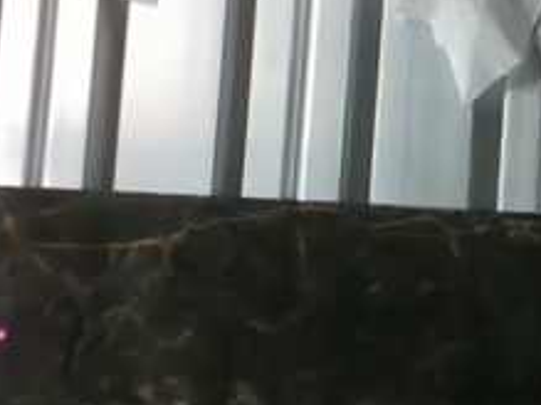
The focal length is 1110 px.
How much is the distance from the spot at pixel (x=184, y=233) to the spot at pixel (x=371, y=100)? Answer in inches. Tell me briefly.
Roughly 2.8 inches.
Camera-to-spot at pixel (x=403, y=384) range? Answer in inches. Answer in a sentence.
It's about 13.2 inches away.
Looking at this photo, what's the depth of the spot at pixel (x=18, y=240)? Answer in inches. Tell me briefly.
Roughly 14.3 inches.
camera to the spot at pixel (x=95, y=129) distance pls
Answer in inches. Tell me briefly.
Depth: 14.3 inches.
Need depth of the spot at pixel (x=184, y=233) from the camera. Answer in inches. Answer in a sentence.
Its depth is about 13.9 inches.
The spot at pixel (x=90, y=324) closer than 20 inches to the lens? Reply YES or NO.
YES
